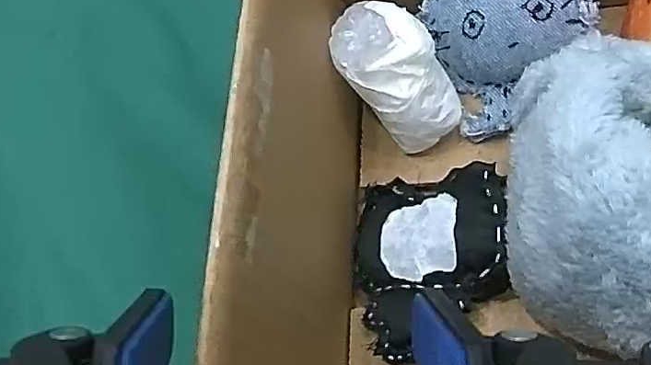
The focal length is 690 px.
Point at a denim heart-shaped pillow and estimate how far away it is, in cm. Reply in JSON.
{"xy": [506, 25], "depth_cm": 20.7}
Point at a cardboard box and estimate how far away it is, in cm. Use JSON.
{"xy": [249, 172], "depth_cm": 15.1}
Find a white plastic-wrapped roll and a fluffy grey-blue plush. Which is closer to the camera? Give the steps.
White plastic-wrapped roll: pixel (396, 75), depth ~ 19.7 cm
Fluffy grey-blue plush: pixel (645, 199), depth ~ 13.0 cm
Comparison: 13.0 < 19.7
Closer to the camera: fluffy grey-blue plush
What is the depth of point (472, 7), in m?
0.214
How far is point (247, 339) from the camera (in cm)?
14.1
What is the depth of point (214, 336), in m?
0.130
